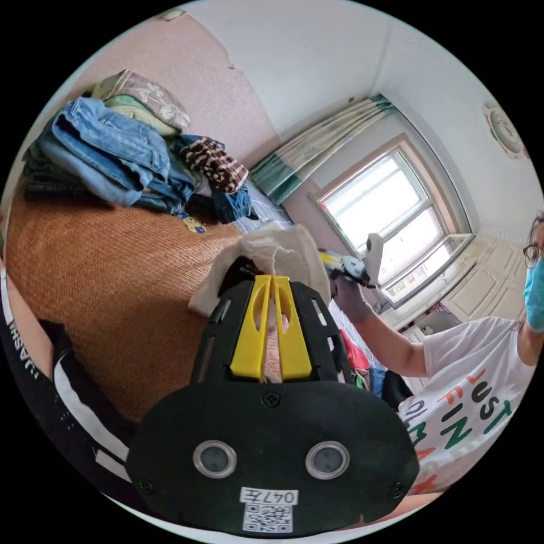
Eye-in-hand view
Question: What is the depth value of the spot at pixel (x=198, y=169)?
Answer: 59 cm.

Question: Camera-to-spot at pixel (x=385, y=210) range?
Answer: Around 335 cm.

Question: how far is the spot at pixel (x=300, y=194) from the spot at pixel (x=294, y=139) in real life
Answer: Roughly 130 cm in a straight line.

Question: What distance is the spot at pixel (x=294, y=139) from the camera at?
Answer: Close to 257 cm.

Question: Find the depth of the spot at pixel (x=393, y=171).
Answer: Around 295 cm.

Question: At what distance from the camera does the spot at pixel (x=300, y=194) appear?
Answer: 347 cm.

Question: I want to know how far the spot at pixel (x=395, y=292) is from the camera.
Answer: 352 cm, roughly.

